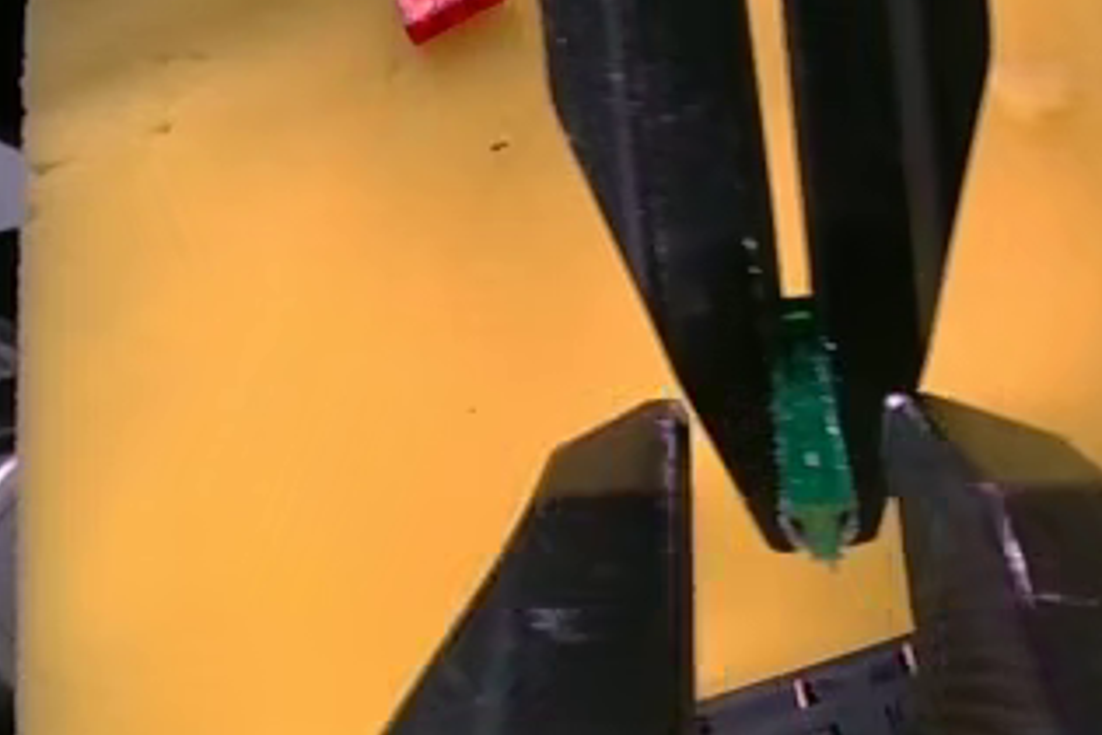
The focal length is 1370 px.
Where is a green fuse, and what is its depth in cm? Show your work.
Pixel: (802, 397)
Endpoints: (806, 298), (819, 557)
Size in the image = √((819 − 806)² + (557 − 298)²) = 259 px
Real size ≈ 2.1 cm
Distance from the camera = focal length × real size / size in the image = 1370 × 2.1 / 259 = 11.1 cm
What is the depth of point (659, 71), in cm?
10.5
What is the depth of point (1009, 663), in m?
0.070
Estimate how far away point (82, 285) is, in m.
0.250
